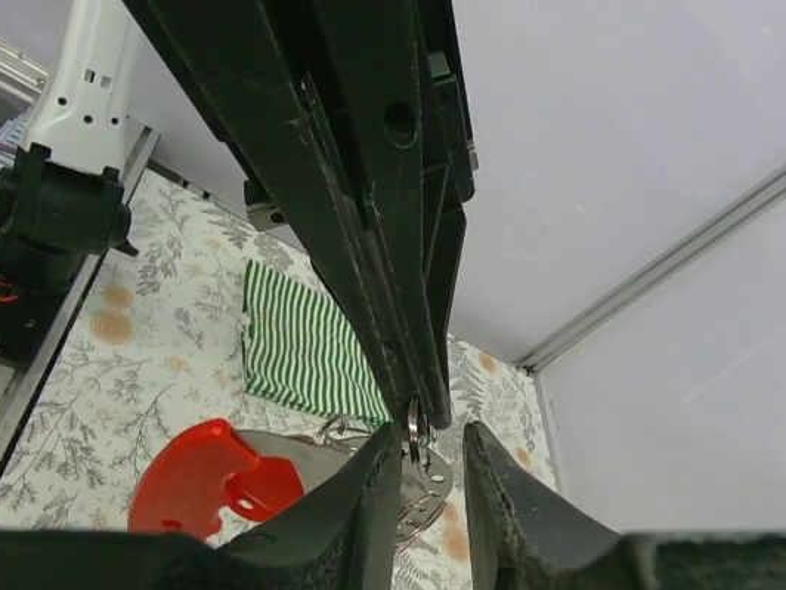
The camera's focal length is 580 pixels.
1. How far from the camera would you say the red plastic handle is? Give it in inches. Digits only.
6.8
